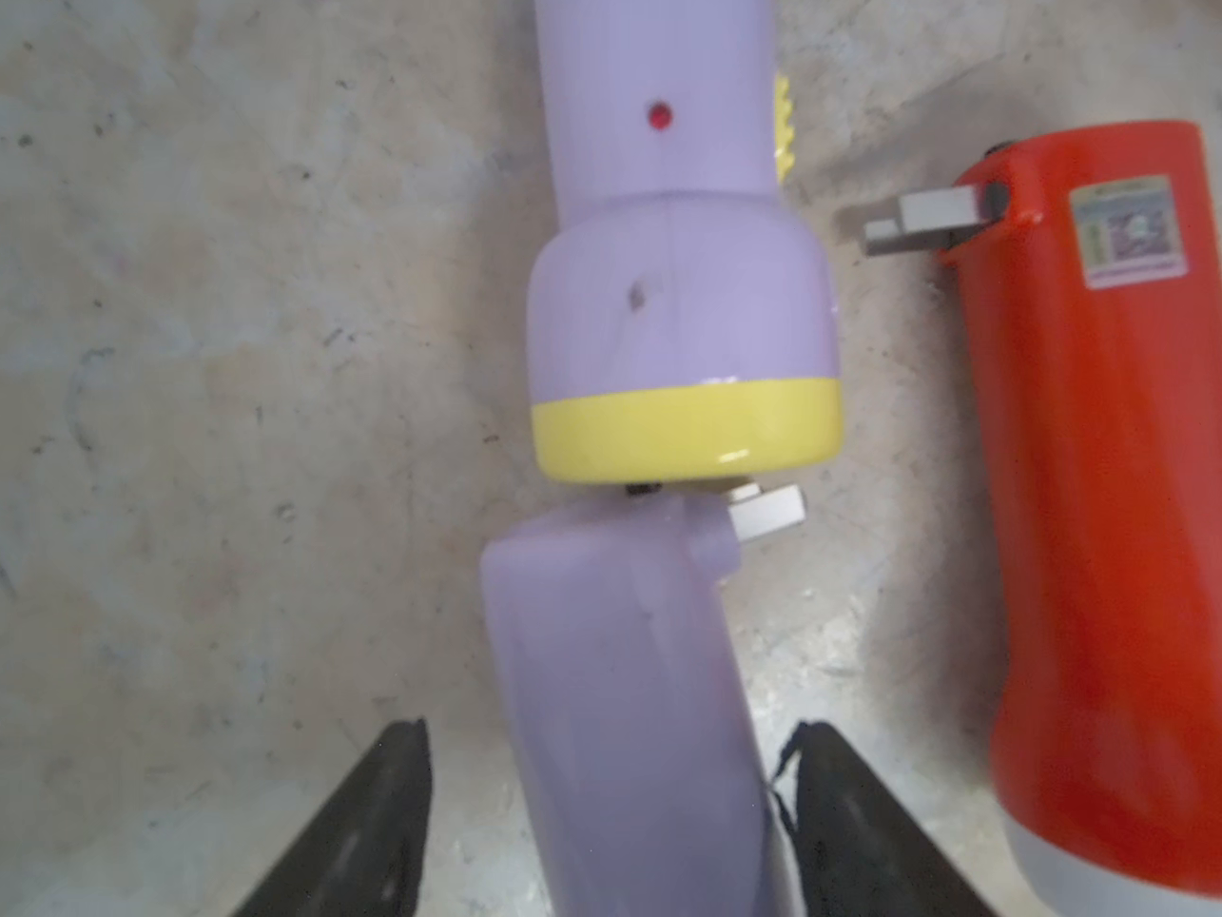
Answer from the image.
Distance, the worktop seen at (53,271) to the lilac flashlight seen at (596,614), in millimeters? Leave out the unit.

105

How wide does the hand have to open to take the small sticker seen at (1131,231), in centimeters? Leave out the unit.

1.5

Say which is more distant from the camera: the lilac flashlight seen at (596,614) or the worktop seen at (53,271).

worktop

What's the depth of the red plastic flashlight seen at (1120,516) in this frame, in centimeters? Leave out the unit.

9.3

